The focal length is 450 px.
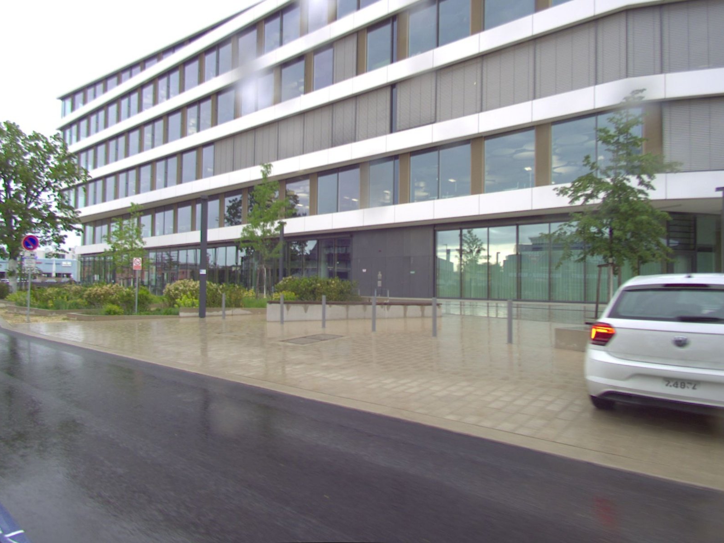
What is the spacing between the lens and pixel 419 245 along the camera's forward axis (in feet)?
93.2

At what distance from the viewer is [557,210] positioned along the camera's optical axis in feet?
73.8

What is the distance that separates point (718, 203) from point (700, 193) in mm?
2209

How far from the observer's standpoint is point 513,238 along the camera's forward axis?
25.2 m

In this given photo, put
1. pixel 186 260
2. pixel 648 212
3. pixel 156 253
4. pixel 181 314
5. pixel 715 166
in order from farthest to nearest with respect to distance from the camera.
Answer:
pixel 156 253, pixel 186 260, pixel 715 166, pixel 181 314, pixel 648 212

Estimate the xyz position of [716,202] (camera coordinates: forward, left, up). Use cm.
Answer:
(2041, -1529, 291)

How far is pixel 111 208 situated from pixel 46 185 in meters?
12.3

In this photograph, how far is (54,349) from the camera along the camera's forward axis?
32.4 feet

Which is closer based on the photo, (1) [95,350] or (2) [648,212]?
(1) [95,350]

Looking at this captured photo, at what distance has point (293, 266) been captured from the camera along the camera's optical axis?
5554 centimetres

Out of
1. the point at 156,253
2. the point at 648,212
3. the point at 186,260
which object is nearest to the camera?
the point at 648,212

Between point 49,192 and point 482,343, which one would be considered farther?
point 49,192

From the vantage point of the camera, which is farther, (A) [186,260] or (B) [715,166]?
(A) [186,260]

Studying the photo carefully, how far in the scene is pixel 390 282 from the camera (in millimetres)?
29633

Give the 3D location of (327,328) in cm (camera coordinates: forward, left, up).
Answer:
(1330, 102, -163)

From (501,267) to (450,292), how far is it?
16738mm

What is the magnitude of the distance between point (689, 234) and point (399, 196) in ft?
49.5

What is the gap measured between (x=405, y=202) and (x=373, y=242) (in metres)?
4.04

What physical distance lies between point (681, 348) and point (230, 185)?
36050mm

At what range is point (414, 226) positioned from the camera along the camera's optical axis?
2796cm

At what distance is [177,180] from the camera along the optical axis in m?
42.3

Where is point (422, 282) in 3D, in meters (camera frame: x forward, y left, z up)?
(28.17, -3.76, -0.66)

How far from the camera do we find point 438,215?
25.7 meters
